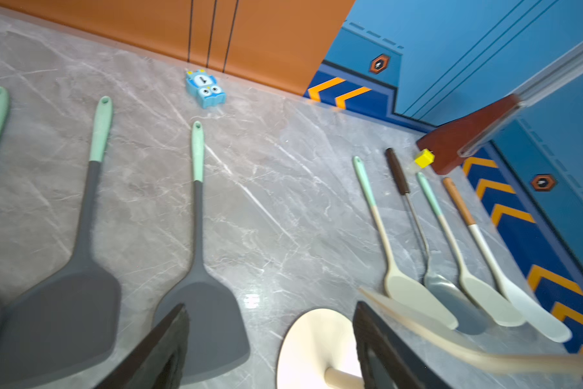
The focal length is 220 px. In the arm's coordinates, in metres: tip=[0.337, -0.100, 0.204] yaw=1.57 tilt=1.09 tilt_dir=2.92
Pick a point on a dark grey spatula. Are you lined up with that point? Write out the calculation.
Dark grey spatula: pixel (210, 319)
Spot straight below the gripper: (211, 330)
Error right in the image ≈ -0.001 m
Error up in the image ≈ 0.009 m
Image right, in the arm's axes = (cos(yaw), sin(yaw)) = (cos(1.57), sin(1.57)) = (0.001, 1.000)
Image up, in the arm's axes = (-sin(yaw), cos(yaw)) = (-1.000, 0.001)
Move = error right × image right + error up × image up = -0.001 × (0.001, 1.000) + 0.009 × (-1.000, 0.001) = (-0.009, -0.001) m
New position = tip + move = (0.337, -0.100) + (-0.009, -0.001) = (0.328, -0.101) m
Distance to move = √((-0.009)² + (-0.001)²) = 0.009 m
Lined up (within 0.02 m)? 0.009 < 0.02, so yes
